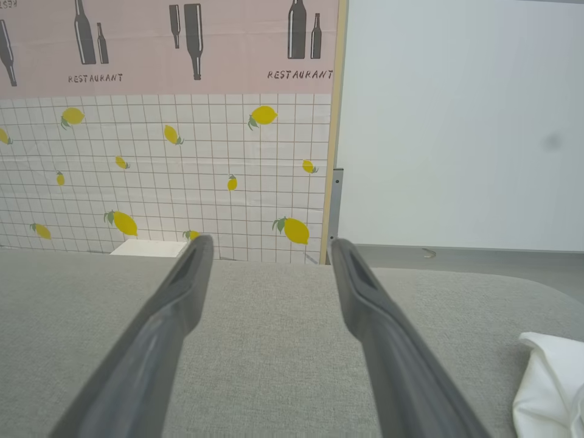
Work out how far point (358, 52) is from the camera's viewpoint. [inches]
36.3 in
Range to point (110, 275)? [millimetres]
413 mm
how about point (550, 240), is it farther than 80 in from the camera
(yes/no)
No
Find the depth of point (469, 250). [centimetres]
118.2 cm
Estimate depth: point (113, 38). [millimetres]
780 mm
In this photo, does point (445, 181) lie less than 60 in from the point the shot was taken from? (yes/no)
Yes
